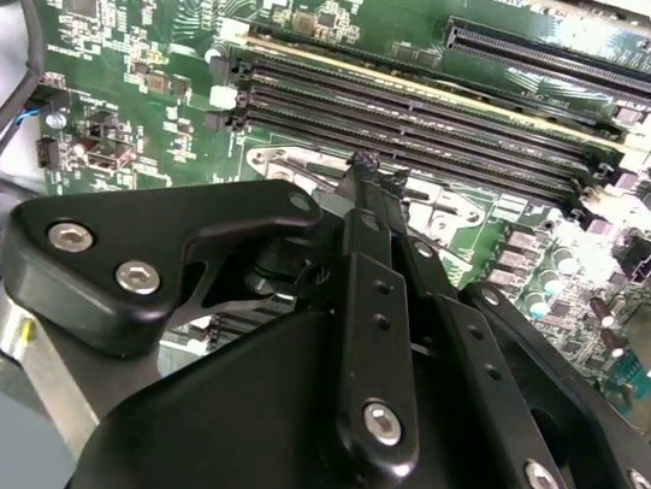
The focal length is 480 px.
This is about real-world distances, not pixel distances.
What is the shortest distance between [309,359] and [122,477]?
3.4 centimetres

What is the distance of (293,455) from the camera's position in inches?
2.45

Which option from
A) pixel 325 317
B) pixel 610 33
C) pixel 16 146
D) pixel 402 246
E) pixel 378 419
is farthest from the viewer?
pixel 16 146

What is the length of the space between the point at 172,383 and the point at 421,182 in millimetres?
151

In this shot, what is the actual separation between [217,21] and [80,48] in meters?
0.058

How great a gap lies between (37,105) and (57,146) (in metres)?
0.029

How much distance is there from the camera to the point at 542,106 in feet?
0.560

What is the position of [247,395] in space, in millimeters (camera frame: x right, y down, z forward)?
(-11, 21, 67)

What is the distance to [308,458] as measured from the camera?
2.47 inches

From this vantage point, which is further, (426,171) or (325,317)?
(426,171)

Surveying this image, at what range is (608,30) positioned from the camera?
155 millimetres

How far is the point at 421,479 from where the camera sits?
0.067 meters

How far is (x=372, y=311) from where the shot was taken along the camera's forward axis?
8.4 cm

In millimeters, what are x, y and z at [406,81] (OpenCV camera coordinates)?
(29, -59, 170)

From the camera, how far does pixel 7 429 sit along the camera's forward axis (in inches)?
8.31

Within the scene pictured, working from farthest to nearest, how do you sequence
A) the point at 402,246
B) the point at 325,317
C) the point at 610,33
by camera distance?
the point at 610,33, the point at 402,246, the point at 325,317

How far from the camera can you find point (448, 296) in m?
0.103

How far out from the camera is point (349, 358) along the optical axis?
7.1 cm

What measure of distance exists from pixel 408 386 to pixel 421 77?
0.130 m

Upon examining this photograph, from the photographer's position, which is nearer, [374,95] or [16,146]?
[374,95]

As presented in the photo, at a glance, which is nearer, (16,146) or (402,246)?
(402,246)

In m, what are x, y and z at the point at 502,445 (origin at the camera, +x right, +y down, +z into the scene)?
(0.025, 0.028, 0.068)

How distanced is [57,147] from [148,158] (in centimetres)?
4.2
